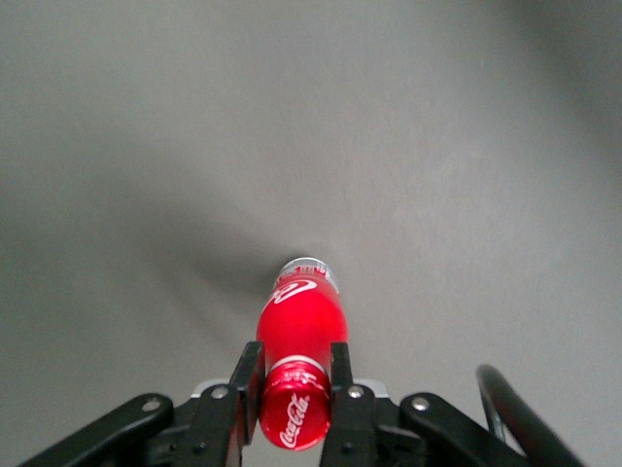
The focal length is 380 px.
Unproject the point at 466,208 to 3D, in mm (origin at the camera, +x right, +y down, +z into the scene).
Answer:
(132, -22, 326)

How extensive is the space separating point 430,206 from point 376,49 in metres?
0.139

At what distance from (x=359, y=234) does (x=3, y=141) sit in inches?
11.81

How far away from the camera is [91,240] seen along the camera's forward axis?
31.1cm

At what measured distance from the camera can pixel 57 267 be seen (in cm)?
31.2

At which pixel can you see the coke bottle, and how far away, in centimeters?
[300,321], 16.1 centimeters

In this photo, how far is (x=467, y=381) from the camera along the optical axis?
13.54 inches

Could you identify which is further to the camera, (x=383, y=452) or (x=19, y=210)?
(x=19, y=210)

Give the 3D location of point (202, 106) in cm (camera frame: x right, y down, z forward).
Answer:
(-9.2, -10.4, 30.5)

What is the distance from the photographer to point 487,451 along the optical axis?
82mm

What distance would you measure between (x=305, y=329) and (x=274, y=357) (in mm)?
19

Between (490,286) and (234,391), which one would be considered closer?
(234,391)

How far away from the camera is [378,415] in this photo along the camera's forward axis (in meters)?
0.103

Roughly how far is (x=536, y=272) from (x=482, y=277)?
0.169ft

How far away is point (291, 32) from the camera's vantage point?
11.94 inches

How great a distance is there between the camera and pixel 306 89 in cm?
30.9

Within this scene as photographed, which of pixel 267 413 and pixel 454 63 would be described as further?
pixel 454 63

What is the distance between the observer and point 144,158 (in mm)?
307
